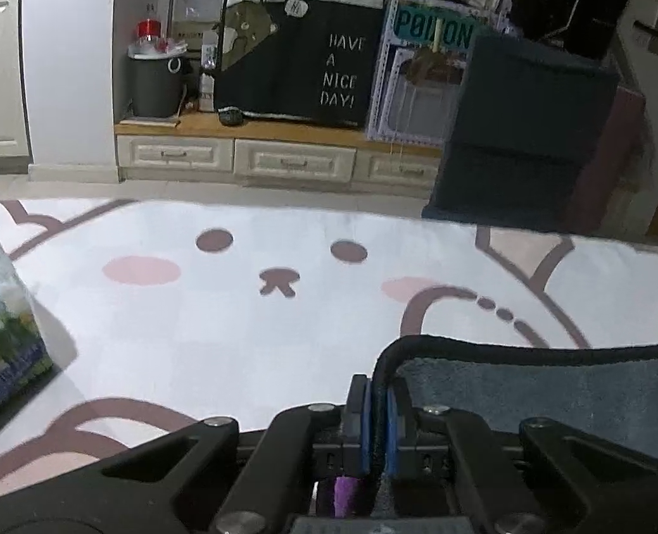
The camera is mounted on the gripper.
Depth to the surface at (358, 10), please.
1.572m

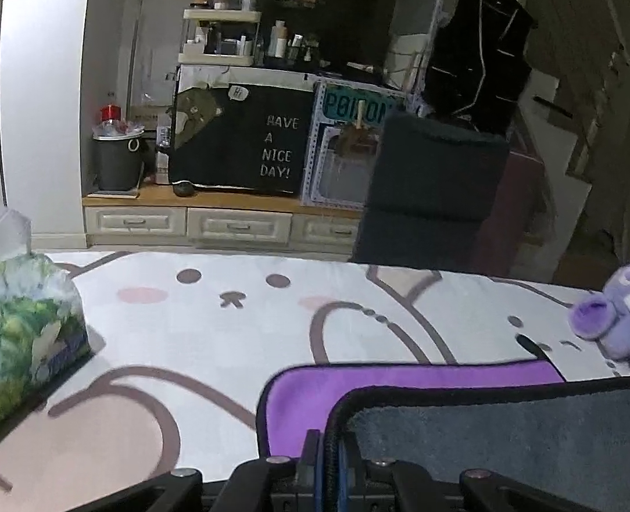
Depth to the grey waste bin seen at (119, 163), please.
1.829m

